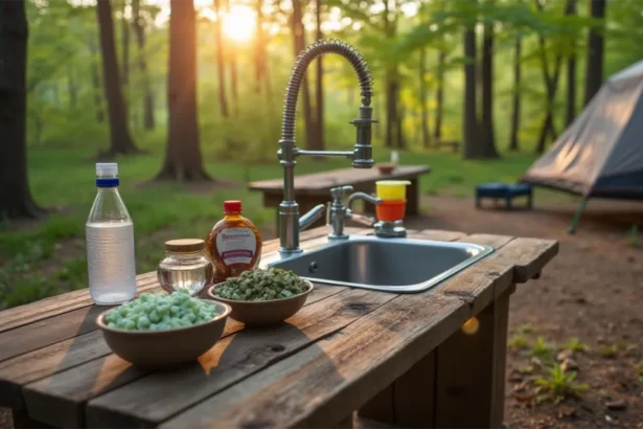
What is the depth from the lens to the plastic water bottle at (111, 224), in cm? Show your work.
Opposite edges: (106, 163), (113, 305)
True size across the line of sight ≈ 35.9 cm
Apparent size = sqrt((113 - 106)^2 + (305 - 163)^2) = 142 px
Focal length ≈ 600 px
Depth = focal length * true size / apparent size = 600 * 35.9 / 142 = 151.7 cm
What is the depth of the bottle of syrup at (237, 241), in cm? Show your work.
Opposite edges: (233, 200), (233, 276)
True size across the line of sight ≈ 22.3 cm
Apparent size = 276 - 200 = 76 px
Depth = focal length * true size / apparent size = 600 * 22.3 / 76 = 176.1 cm
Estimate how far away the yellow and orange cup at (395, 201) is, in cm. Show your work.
Opposite edges: (393, 180), (393, 221)
True size across the line of sight ≈ 16.7 cm
Apparent size = 221 - 180 = 41 px
Depth = focal length * true size / apparent size = 600 * 16.7 / 41 = 244.4 cm
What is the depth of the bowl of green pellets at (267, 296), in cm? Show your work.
Opposite edges: (224, 303), (310, 281)
True size across the line of sight ≈ 20.3 cm
Apparent size = sqrt((310 - 224)^2 + (303 - 281)^2) = 89 px
Depth = focal length * true size / apparent size = 600 * 20.3 / 89 = 136.9 cm
